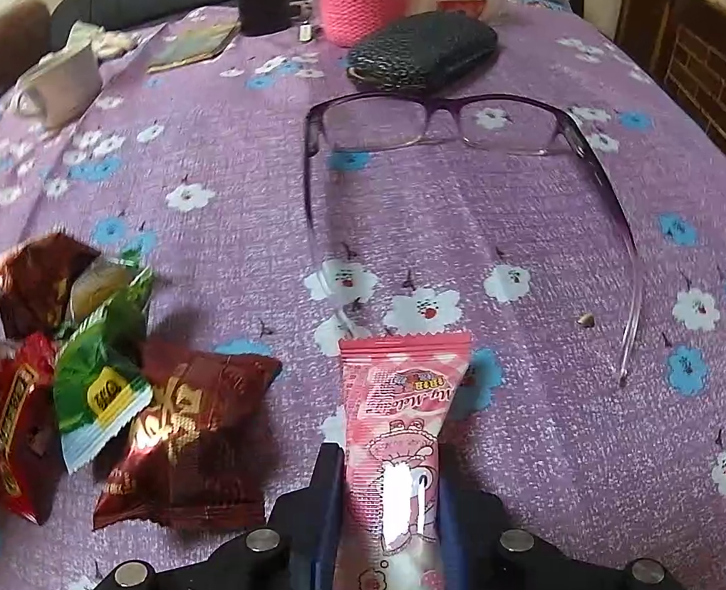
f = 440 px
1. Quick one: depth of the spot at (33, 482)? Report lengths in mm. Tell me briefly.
Along the camera's viewing axis, the spot at (33, 482) is 114 millimetres out.
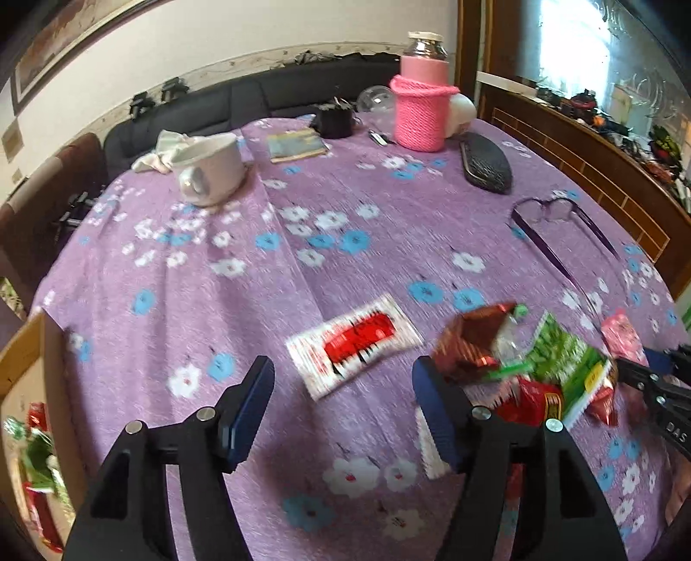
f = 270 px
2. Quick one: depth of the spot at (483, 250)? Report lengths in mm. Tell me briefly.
Along the camera's viewing axis, the spot at (483, 250) is 204 millimetres out.
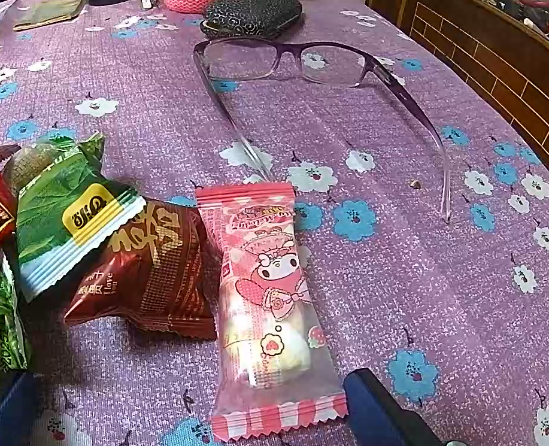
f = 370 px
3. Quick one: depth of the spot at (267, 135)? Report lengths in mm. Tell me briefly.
Along the camera's viewing axis, the spot at (267, 135) is 205 millimetres out.
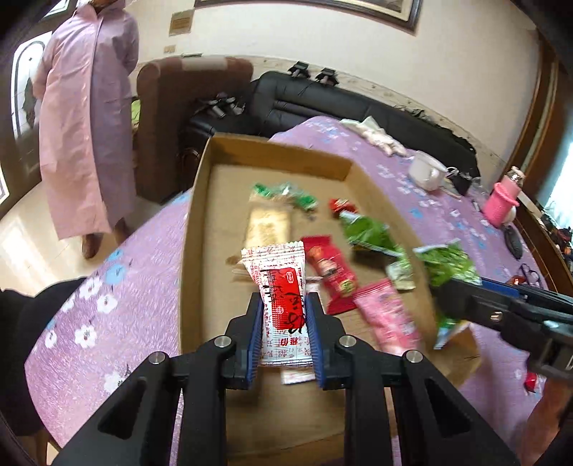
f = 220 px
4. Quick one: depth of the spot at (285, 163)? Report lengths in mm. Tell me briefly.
Along the camera's viewing axis, the spot at (285, 163) is 283 millimetres out.
